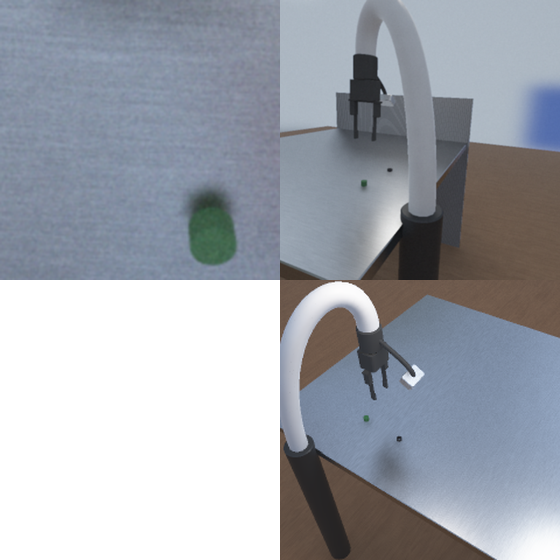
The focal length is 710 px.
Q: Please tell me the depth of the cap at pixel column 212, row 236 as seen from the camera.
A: around 26 cm
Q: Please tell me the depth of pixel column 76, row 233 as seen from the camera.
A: around 28 cm
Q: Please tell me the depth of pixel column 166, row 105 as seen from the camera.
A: around 25 cm
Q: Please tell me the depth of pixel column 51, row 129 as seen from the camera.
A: around 25 cm
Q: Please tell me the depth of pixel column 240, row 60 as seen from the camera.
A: around 24 cm
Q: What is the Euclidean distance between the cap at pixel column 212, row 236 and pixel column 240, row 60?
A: around 7 cm
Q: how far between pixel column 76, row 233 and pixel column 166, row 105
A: around 7 cm
